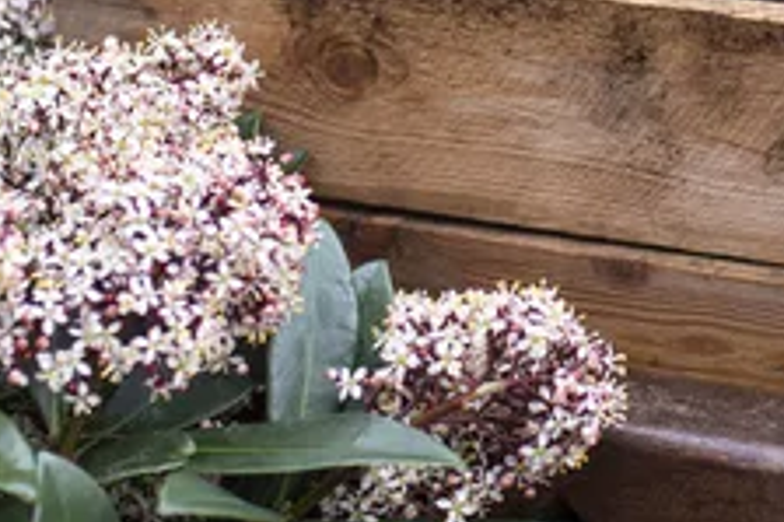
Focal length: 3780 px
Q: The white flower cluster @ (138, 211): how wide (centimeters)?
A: 12.0
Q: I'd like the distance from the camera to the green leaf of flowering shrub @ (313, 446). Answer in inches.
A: 51.3
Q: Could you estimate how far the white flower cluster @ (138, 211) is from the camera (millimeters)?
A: 1289
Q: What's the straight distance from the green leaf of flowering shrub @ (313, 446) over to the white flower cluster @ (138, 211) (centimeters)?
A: 10.1
